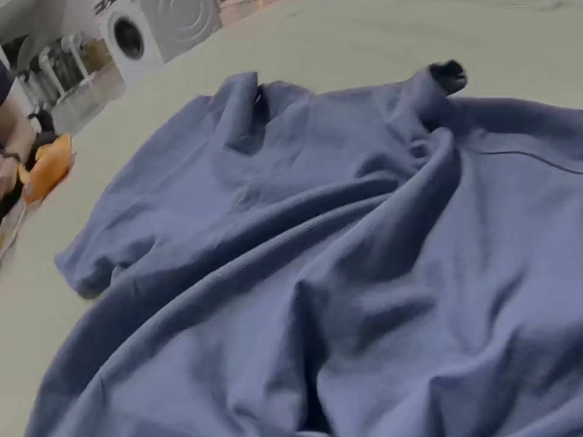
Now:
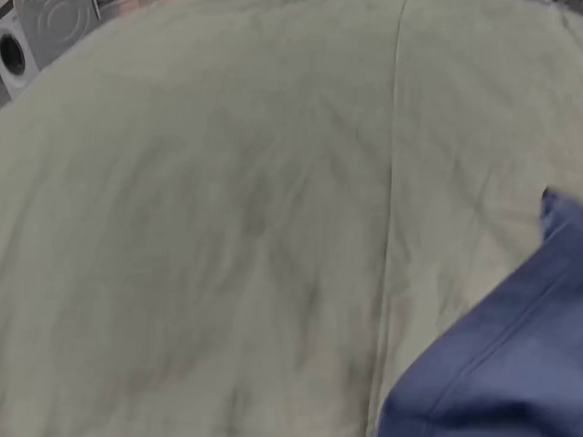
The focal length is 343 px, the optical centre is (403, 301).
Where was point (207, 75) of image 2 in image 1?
[563, 93]
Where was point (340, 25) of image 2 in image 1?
out of view
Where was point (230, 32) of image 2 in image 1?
[525, 52]
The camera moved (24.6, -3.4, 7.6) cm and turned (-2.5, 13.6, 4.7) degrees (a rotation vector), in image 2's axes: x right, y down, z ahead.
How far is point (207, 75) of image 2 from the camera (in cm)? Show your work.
In image 1: (563, 93)
Lens distortion: too large to triangulate
Depth ≈ 22.6 cm
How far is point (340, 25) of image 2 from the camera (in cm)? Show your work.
In image 1: out of view, so can't triangulate
Depth ≈ 29.5 cm
